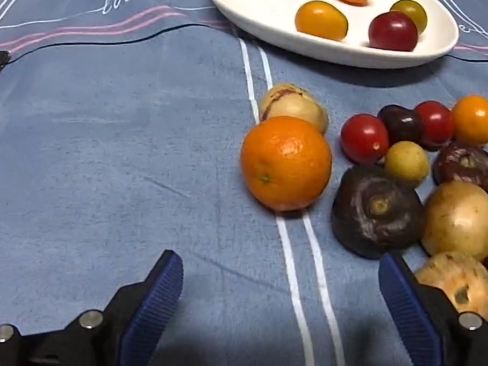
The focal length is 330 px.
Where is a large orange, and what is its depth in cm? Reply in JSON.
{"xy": [286, 159], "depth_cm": 14.0}
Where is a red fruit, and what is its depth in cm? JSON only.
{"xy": [364, 140], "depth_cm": 17.5}
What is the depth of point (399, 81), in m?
0.249
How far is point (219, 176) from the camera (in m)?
0.172
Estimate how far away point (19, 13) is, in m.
0.274
